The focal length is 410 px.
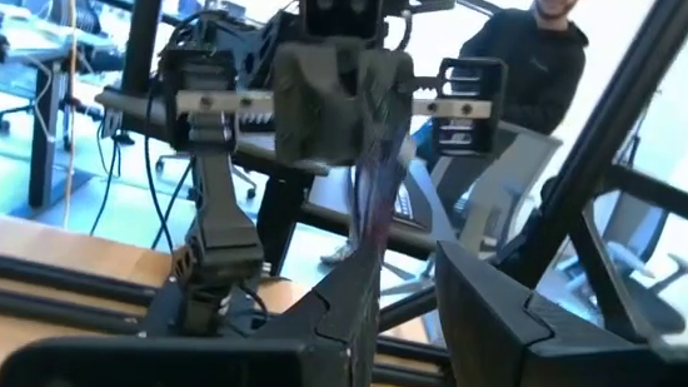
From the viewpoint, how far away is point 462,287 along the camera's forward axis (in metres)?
0.080

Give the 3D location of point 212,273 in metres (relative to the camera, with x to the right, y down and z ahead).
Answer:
(-0.145, 0.088, 0.452)

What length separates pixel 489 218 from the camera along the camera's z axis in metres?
2.082

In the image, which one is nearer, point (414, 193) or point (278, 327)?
point (278, 327)

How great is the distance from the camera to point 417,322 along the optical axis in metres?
0.679

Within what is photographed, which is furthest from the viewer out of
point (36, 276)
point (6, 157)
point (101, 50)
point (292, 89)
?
point (6, 157)

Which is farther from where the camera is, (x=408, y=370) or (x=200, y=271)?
(x=408, y=370)

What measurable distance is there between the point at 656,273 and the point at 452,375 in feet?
7.708

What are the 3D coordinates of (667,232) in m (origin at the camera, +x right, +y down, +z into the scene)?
(1.855, 0.222, 2.229)

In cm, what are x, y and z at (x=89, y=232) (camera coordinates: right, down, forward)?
(-114.4, 17.4, 185.6)

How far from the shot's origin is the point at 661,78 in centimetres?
38.5

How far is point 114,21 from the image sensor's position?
2.677 metres

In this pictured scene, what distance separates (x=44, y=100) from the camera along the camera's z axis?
5.716ft

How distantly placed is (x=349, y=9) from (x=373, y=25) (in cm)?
1.6

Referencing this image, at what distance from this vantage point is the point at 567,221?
0.450 metres

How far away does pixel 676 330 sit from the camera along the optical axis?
2053 mm

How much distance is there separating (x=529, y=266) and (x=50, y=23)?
7.231 ft

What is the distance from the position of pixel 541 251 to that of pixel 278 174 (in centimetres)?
51.0

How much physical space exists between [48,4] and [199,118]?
2923 mm

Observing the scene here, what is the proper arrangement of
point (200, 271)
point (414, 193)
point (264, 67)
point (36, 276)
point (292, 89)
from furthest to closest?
point (414, 193) > point (36, 276) > point (200, 271) > point (264, 67) > point (292, 89)

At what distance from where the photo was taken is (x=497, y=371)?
0.065 m

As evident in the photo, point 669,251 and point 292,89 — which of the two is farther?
point 669,251

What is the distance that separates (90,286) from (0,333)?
96mm
